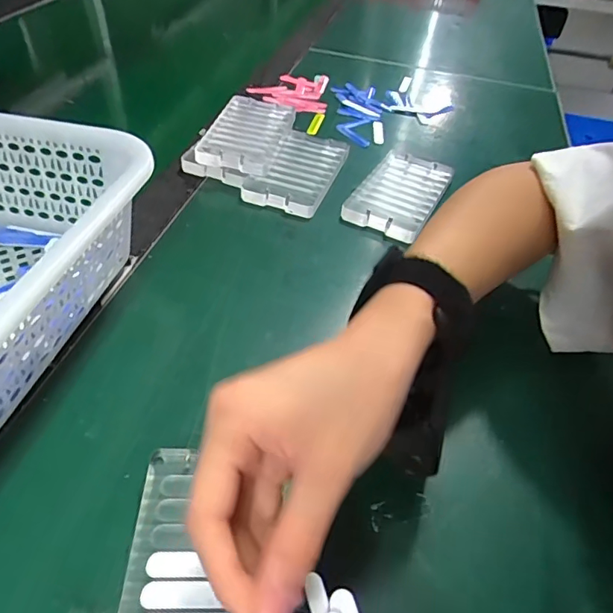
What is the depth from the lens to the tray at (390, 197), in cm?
44.0
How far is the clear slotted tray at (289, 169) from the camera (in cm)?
45.6
